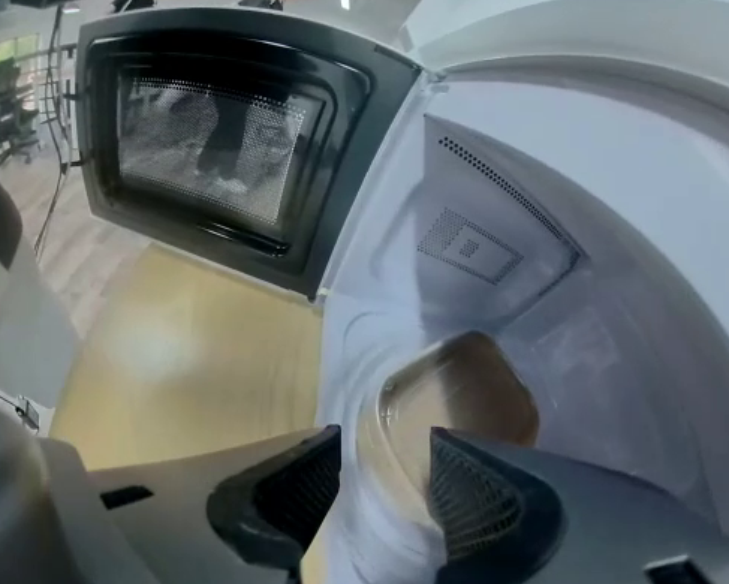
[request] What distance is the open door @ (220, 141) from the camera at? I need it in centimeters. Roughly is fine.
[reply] Close to 16 centimeters.
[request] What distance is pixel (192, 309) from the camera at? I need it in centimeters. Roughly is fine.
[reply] Close to 20 centimeters.
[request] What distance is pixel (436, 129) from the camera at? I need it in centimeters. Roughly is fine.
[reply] Close to 13 centimeters.
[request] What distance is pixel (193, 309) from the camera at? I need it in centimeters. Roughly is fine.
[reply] Close to 20 centimeters.
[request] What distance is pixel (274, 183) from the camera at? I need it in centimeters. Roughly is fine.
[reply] Close to 19 centimeters.
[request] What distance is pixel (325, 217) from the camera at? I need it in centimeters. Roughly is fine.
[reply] Close to 19 centimeters.
